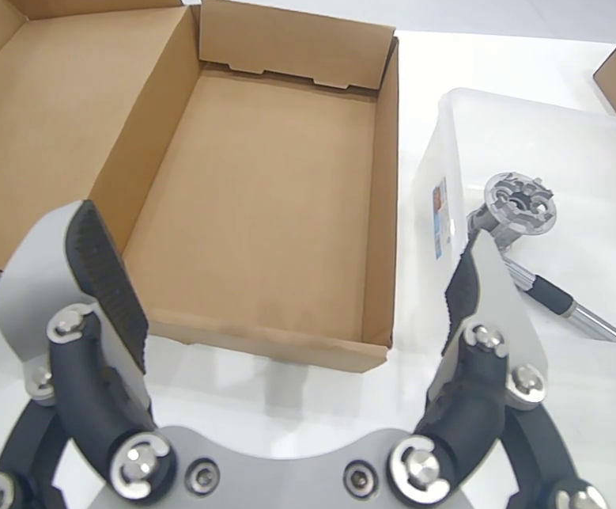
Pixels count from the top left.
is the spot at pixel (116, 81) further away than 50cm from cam No
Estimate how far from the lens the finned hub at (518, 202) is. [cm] It's 31.6cm away.
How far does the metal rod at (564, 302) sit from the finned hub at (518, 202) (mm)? My estimate is 88mm.
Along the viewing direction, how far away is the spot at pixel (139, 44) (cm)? I'd say 31.8cm.
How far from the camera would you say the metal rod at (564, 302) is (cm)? That's 32.2cm.
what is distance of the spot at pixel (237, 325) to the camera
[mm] It's 237mm away.
